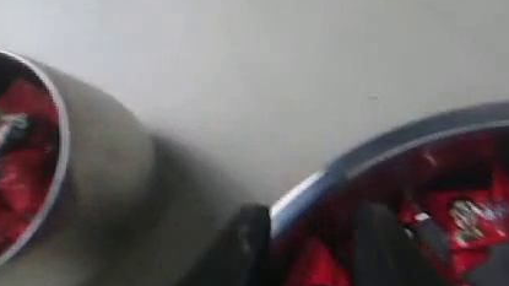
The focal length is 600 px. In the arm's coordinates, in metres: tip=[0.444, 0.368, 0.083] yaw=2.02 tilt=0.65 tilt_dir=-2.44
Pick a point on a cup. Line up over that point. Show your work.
Cup: at (98, 173)
Going straight down, the gripper lands at: (360, 250)
Error right in the picture ~ -0.071 m
Error up in the picture ~ 0.020 m
Picture right, in the arm's axes = (cos(yaw), sin(yaw)) = (cos(2.02), sin(2.02)) = (-0.434, 0.901)
Picture up, in the arm's axes = (-sin(yaw), cos(yaw)) = (-0.901, -0.434)
Move = error right * picture right + error up * picture up = -0.071 * (-0.434, 0.901) + 0.020 * (-0.901, -0.434) = (0.013, -0.073) m
Target = tip + move = (0.444, 0.368) + (0.013, -0.073) = (0.457, 0.295) m
Distance to move = sqrt(0.013**2 + (-0.073)**2) = 0.074 m
Lined up to begin with (within 0.02 m)? 0.074 >= 0.02, so no
